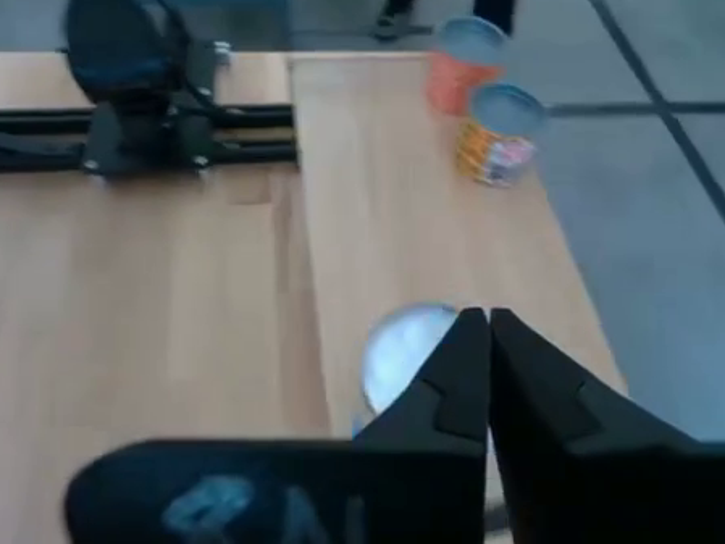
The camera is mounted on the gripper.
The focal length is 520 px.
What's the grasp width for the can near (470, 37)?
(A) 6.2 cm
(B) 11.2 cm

A

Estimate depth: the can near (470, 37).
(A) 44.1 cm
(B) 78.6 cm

A

